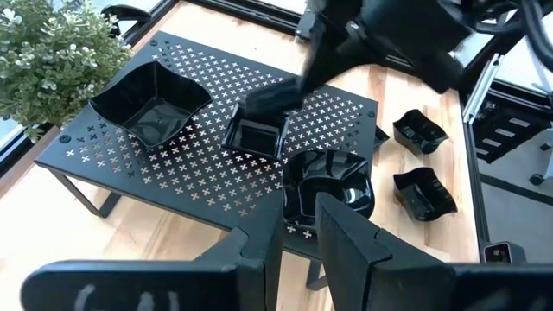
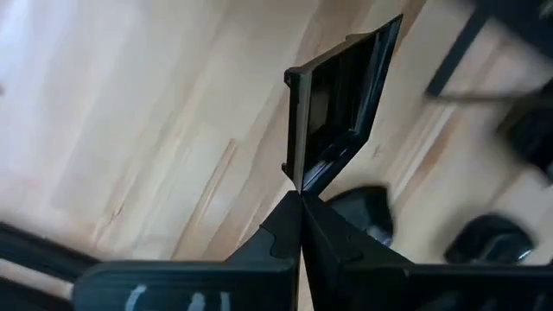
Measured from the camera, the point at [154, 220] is 269mm away.
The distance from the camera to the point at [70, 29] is 232mm.
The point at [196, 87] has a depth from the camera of 253mm.
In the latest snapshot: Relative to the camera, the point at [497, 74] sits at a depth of 285mm.
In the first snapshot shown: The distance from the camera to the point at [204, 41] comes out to 623mm.
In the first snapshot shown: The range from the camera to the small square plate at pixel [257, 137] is 303mm.
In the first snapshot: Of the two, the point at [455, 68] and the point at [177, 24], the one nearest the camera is the point at [455, 68].
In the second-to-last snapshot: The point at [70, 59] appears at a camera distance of 303mm.
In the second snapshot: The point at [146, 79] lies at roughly 247mm from the camera.
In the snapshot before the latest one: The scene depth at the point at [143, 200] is 258mm.
